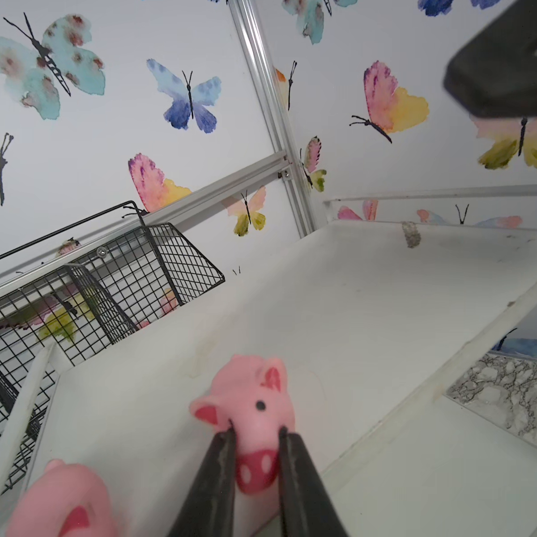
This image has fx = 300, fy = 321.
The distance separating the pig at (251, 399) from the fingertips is 13 mm.
